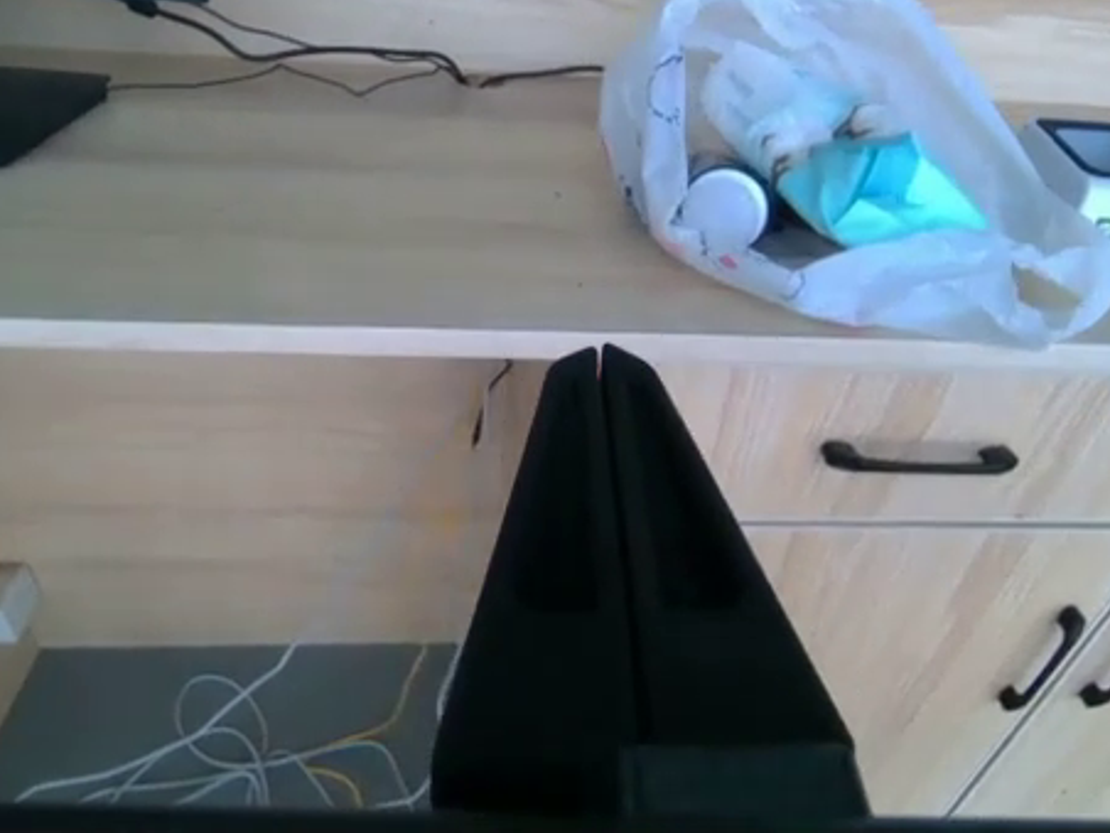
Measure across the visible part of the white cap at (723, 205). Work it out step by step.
Real span ~ 5.6 cm
Edges: (696, 178), (758, 240)
Span in pixels = sqrt((758 - 696)**2 + (240 - 178)**2) = 88 px
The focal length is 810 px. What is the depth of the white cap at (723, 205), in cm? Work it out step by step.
Depth = focal length * real span / span in pixels = 810 * 5.6 / 88 = 51.5 cm
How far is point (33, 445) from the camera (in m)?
1.05
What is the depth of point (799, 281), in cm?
44.1
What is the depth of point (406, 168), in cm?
61.2
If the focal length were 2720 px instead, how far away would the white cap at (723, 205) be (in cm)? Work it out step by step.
Depth = focal length * real span / span in pixels = 2720 * 5.6 / 88 = 173.1 cm
